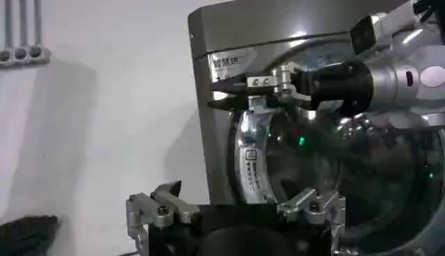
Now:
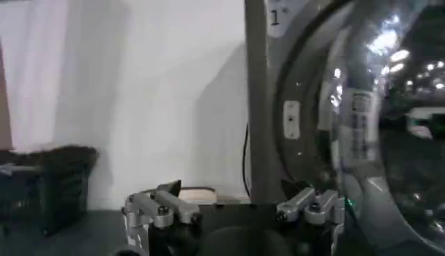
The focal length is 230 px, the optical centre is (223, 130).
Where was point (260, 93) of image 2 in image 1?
[213, 147]
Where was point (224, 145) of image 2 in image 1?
[194, 197]
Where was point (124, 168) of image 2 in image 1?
[89, 235]
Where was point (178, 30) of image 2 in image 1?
[143, 92]
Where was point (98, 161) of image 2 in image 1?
[58, 231]
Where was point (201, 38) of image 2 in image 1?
[165, 98]
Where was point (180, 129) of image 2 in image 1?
[148, 186]
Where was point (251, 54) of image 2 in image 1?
[202, 113]
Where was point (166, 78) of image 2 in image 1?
[133, 137]
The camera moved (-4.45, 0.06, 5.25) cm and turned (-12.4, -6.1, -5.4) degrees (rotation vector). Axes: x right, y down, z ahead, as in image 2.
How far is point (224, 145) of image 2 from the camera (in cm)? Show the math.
Same point in image 1: (194, 197)
Lens distortion: small
With the camera's turn undone = (194, 197) rotated by (12.4, 6.1, 5.4) degrees = (216, 143)
Disparity in x = 216 - 224 = -8 px, too small to triangulate
Depth ≈ 115.3 cm
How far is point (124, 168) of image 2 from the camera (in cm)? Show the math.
Same point in image 1: (89, 235)
Lens distortion: small
With the camera's turn undone = (89, 235) rotated by (12.4, 6.1, 5.4) degrees = (121, 166)
Disparity in x = 121 - 124 = -3 px, too small to triangulate
Depth ≈ 124.6 cm
